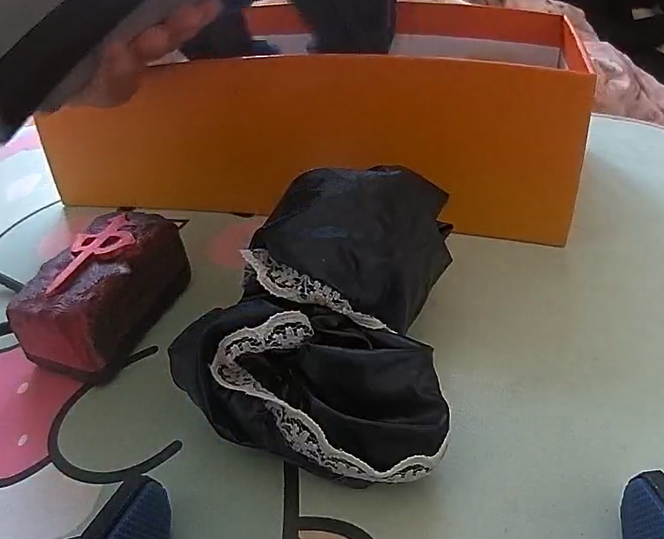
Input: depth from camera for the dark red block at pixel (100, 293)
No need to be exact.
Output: Depth: 6 inches.
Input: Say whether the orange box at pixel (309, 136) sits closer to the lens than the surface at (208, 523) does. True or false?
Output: False.
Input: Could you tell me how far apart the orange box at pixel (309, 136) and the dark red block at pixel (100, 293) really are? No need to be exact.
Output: Around 4 inches.
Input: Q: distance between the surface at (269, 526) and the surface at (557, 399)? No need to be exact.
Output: ~4 inches
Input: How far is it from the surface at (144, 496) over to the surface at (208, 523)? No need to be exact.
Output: ~1 inch
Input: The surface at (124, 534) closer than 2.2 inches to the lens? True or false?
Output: False.
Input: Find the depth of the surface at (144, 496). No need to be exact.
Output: Maybe 4 inches.
